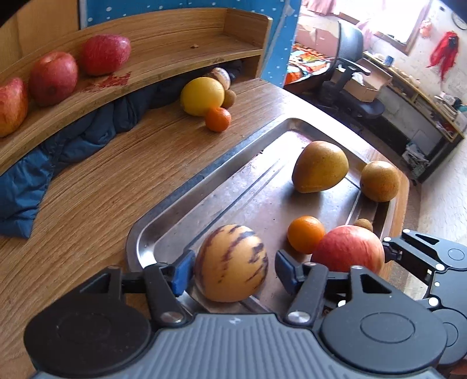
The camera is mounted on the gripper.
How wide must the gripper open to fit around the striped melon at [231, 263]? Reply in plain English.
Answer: The striped melon at [231, 263] has a width of 4.5 cm.
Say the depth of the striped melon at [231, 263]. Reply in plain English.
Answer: The distance between the camera and the striped melon at [231, 263] comes out to 11.8 cm.
